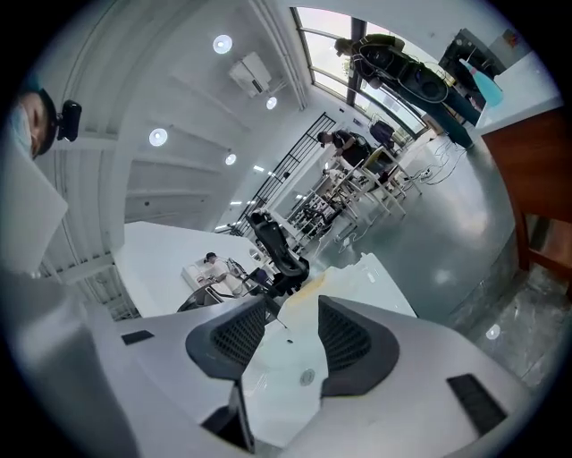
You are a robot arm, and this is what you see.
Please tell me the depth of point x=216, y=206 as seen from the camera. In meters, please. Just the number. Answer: 7.015
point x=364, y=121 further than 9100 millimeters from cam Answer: No.
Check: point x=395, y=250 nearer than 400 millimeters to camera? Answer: No.
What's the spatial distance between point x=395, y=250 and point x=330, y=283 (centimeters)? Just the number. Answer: 97.4
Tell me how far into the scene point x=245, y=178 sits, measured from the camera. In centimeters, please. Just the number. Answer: 686.3
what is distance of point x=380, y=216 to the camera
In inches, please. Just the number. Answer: 68.2
